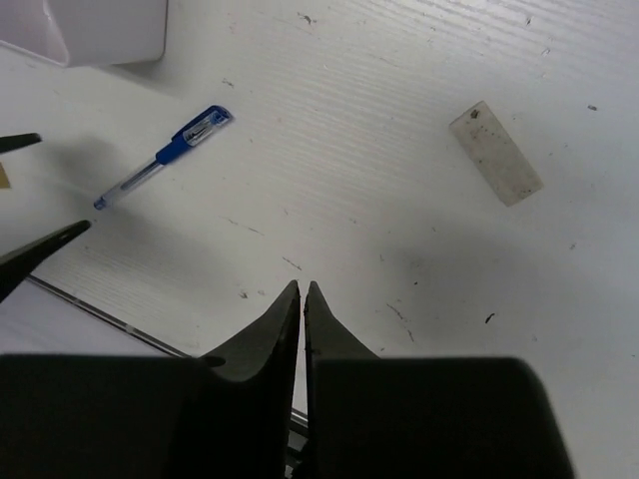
Q1. Who is nearer to the camera, the small eraser at [489, 145] or the blue pen?
A1. The small eraser

Q2. What's the end-to-end length of the small eraser at [489, 145]?
A2. 2.1 inches

Q3. Find the real distance, not the image one, between the blue pen at [216, 117] and the small eraser at [489, 145].
A3. 6.3 inches

